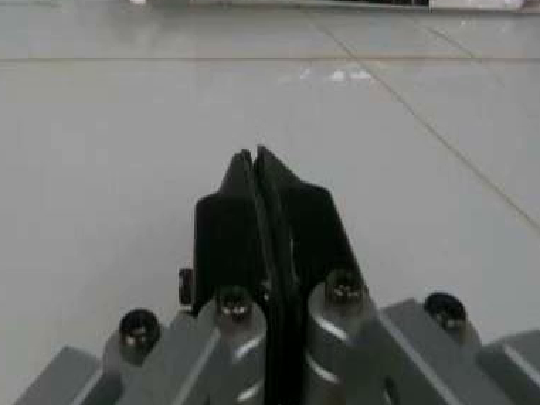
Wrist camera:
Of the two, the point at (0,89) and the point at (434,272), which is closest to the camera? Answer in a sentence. Between the point at (0,89) and the point at (434,272), the one closer to the camera is the point at (434,272).
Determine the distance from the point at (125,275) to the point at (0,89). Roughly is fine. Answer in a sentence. The point at (0,89) lies at a distance from the point at (125,275) of about 10 cm.
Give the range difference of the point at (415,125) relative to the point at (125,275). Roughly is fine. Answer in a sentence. The distance from the camera to the point at (415,125) exceeds that to the point at (125,275) by 4 cm.
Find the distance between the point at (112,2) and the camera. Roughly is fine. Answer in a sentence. The depth at the point at (112,2) is 23 cm.
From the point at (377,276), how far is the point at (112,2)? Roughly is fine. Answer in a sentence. The actual distance between the point at (377,276) and the point at (112,2) is close to 17 cm.
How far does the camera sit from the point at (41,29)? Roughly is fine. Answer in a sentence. From where the picture was taken, the point at (41,29) is about 21 cm away.
